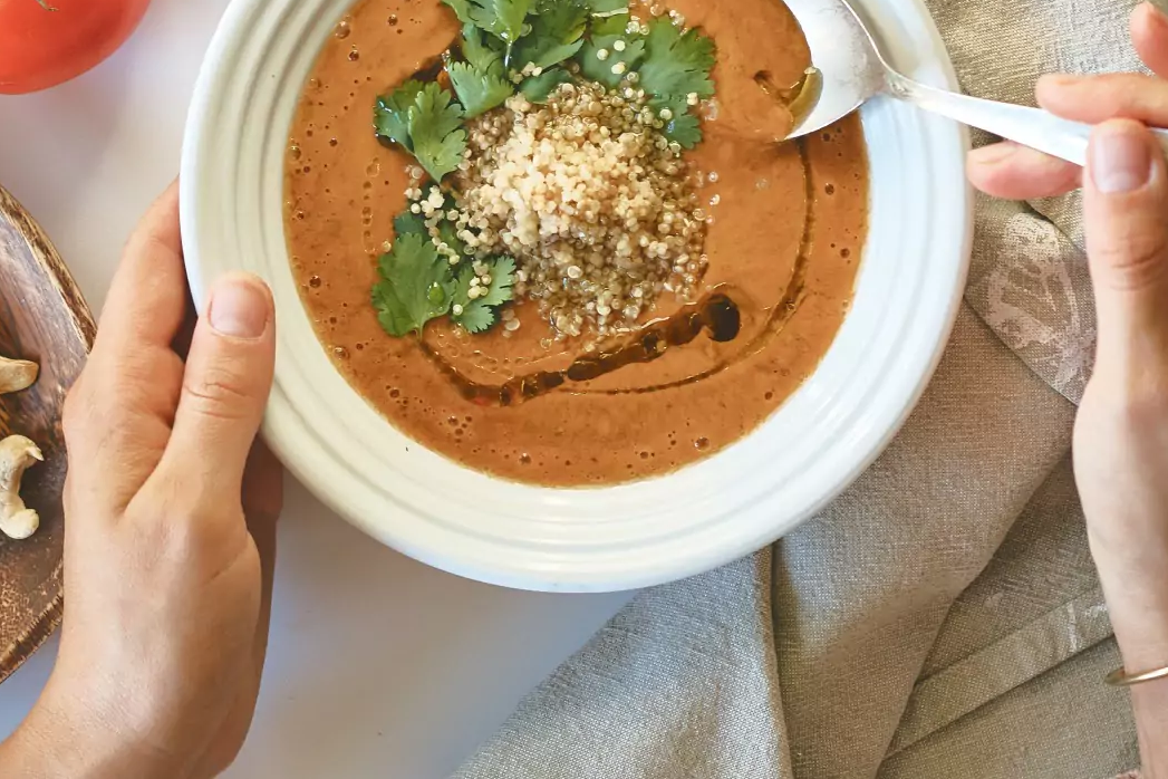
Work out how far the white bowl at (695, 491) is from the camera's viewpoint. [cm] 44 cm.
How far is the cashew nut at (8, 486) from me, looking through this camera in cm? 44 cm.
